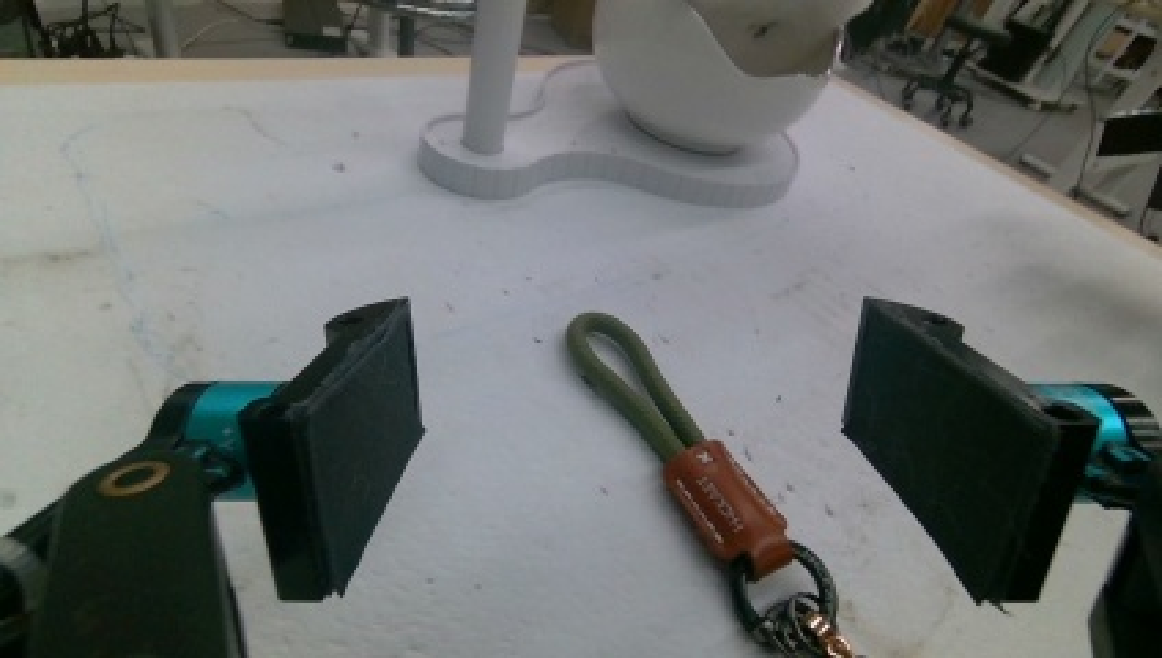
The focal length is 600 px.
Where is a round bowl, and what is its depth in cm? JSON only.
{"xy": [711, 108], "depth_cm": 30.3}
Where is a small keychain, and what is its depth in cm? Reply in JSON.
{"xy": [741, 525], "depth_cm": 16.1}
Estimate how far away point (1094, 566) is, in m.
0.200
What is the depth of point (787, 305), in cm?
27.2
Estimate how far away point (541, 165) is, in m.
0.291
